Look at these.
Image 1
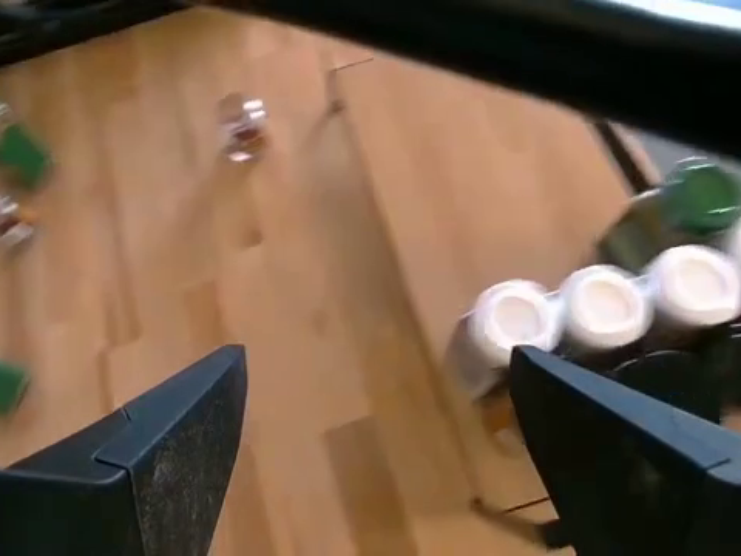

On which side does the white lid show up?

right

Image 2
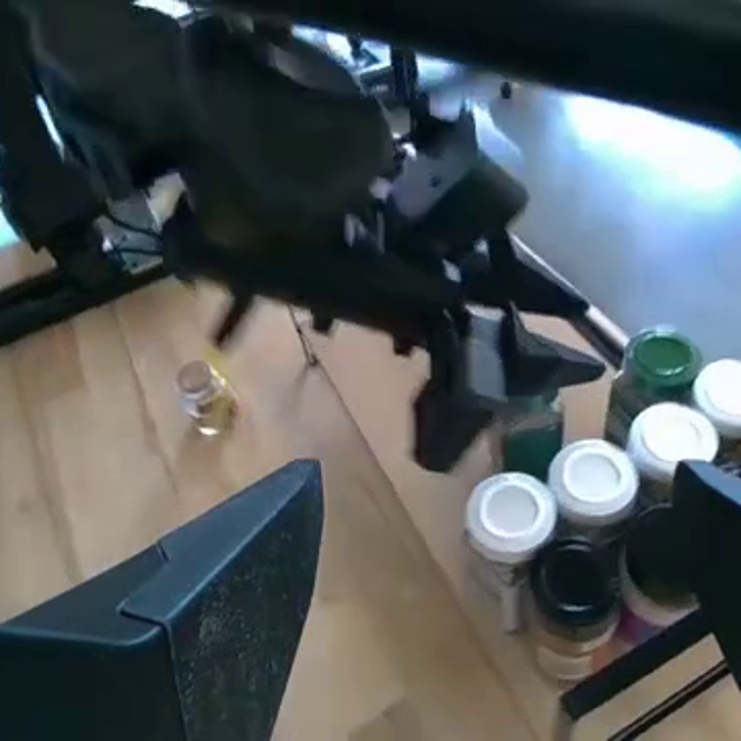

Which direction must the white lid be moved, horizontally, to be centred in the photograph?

left

